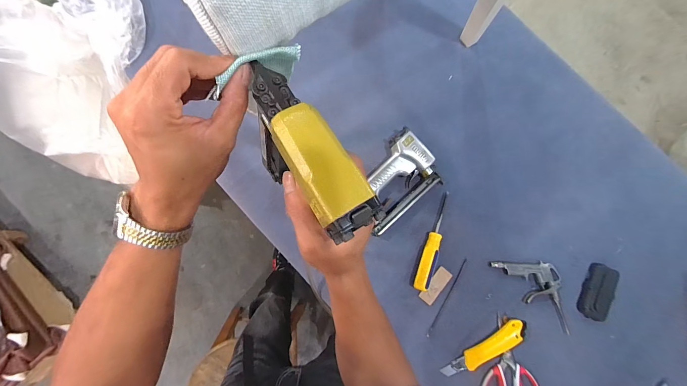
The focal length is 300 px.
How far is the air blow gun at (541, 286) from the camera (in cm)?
59.1
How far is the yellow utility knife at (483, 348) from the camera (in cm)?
56.3
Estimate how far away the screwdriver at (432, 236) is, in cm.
58.8
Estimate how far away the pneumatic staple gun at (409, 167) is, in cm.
60.5
